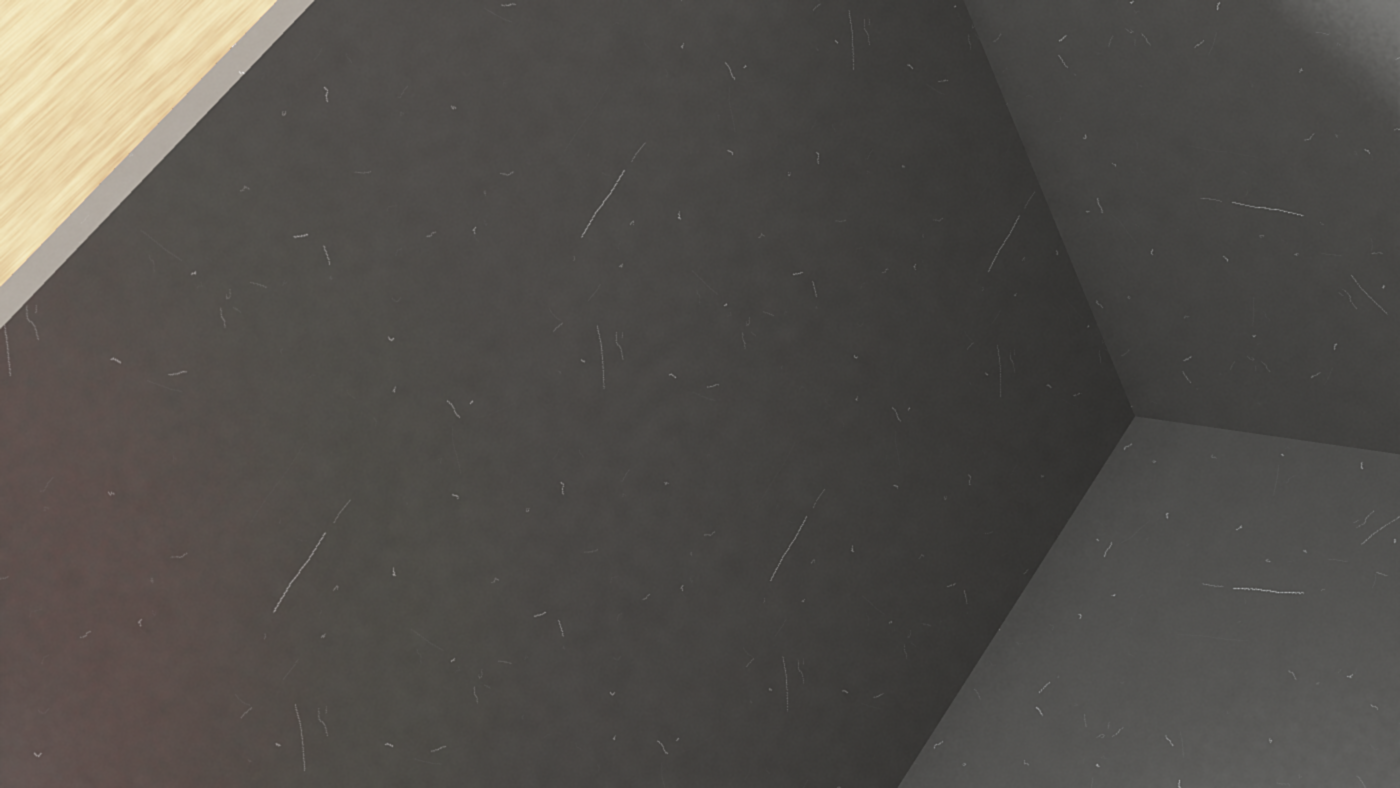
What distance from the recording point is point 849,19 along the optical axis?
1.654ft

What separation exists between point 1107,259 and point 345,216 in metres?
0.203

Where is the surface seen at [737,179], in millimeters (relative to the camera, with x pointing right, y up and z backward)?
(7, 38, -485)

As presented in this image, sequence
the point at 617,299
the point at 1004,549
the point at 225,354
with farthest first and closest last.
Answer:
the point at 1004,549, the point at 617,299, the point at 225,354

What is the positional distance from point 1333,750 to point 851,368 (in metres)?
0.114

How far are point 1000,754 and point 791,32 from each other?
0.151 m

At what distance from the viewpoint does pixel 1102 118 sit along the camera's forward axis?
53.3 cm

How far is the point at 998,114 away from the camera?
1.786 ft

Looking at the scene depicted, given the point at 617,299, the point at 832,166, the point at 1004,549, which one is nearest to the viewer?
the point at 617,299

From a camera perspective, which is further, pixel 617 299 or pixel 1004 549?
pixel 1004 549

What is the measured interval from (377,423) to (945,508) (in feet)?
0.518

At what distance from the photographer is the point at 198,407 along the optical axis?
1.305 ft

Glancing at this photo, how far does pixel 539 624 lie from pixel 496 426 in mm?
37

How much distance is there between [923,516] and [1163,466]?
0.227 feet

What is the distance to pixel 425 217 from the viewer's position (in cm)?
42.8

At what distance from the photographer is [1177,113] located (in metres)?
0.521

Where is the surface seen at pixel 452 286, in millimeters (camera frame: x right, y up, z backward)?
(-39, 17, -434)

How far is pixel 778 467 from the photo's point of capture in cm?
50.4

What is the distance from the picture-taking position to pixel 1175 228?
1.789 ft

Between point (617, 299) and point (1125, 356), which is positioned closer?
point (617, 299)

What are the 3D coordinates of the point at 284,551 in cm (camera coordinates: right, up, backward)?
(-6.3, -2.4, -41.4)

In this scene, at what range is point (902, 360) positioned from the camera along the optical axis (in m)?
0.529

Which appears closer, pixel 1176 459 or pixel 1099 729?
pixel 1099 729
